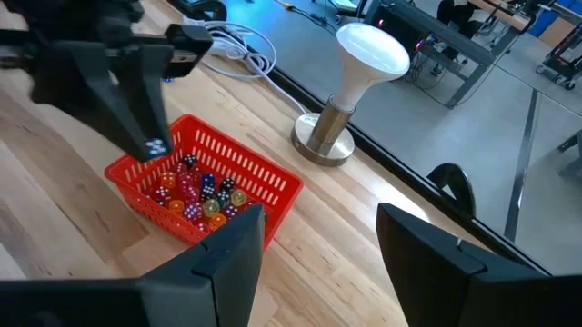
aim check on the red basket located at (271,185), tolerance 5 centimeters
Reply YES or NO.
NO
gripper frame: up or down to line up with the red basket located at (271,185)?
Go down.
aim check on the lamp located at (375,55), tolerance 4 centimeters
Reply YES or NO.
NO
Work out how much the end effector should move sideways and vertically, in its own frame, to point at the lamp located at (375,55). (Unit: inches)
Move the gripper 3.0 inches right and 2.1 inches up.
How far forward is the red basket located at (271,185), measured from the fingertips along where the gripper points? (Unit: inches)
8.0 inches.
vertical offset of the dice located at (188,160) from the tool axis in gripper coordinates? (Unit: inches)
In the gripper frame, the vertical correction needed to align with the dice located at (188,160) is 2.3 inches down.
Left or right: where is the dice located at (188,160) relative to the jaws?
That's left.
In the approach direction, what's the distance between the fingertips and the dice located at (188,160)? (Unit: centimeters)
About 21.8 centimeters, forward only.
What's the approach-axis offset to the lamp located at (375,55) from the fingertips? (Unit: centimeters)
I'd say 26.0 centimeters.
